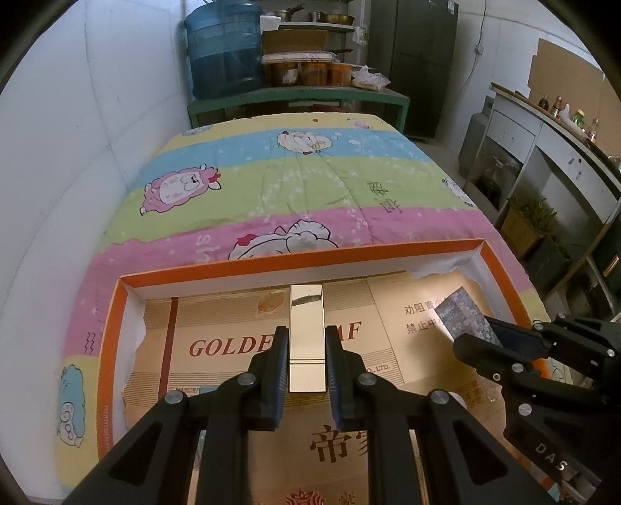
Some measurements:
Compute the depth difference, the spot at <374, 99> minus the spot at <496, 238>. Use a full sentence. The distance from the camera to the spot at <374, 99> exceeds that to the spot at <496, 238> by 45.5 centimetres.
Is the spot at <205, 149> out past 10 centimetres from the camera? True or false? True
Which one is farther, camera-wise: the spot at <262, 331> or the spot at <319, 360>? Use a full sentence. Between the spot at <319, 360> and the spot at <262, 331>, the one that lies farther from the camera is the spot at <262, 331>.
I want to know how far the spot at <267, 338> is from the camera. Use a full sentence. From the viewpoint of this photo, the spot at <267, 338> is 14.6 centimetres away.
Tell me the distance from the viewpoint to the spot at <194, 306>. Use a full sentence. The distance between the lens and the spot at <194, 306> is 15.7 centimetres.
